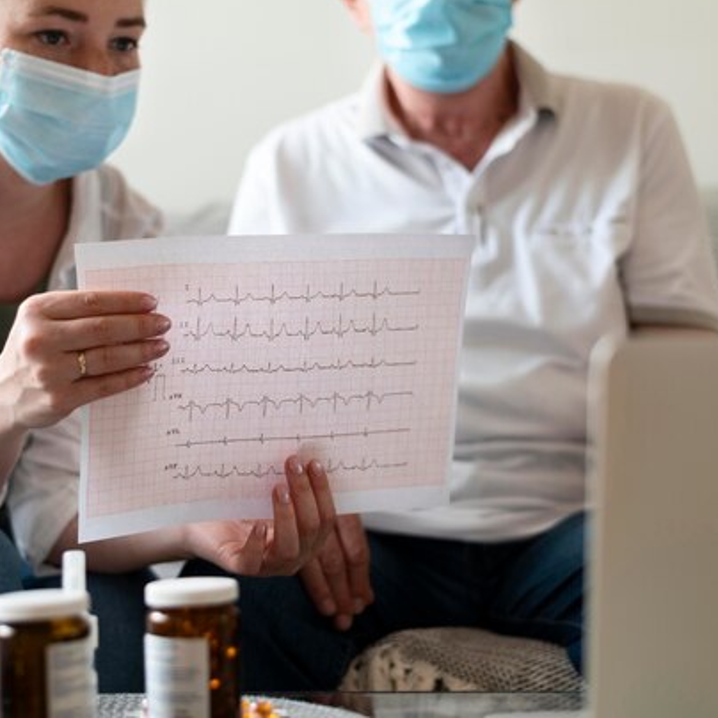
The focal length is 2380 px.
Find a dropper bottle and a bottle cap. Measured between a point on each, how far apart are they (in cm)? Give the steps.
Dropper bottle: pixel (79, 585), depth ≈ 155.3 cm
Bottle cap: pixel (191, 592), depth ≈ 146.1 cm
Difference in the image plane ≈ 7.7 cm
Depth difference = 155.3 - 146.1 = 9.2 cm
Distance = sqrt(difference in the image plane^2 + depth difference^2) = sqrt(7.7^2 + 9.2^2) = 12.0 cm
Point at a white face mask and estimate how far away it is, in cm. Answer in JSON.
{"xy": [55, 114], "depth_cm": 202.0}
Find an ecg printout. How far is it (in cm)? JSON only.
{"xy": [279, 374], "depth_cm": 175.2}
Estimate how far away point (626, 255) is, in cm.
226.4
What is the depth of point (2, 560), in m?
1.897
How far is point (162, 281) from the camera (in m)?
1.706
